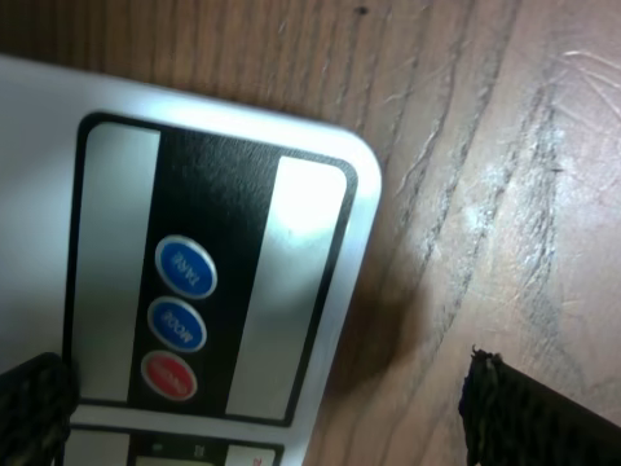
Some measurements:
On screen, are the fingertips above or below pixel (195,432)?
Above.
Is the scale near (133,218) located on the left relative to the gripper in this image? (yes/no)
Yes.
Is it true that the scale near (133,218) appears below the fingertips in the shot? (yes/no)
No.
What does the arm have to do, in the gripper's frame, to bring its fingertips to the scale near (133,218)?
Left: 1.0 inches, up: 1.5 inches and forward: 0.3 inches.
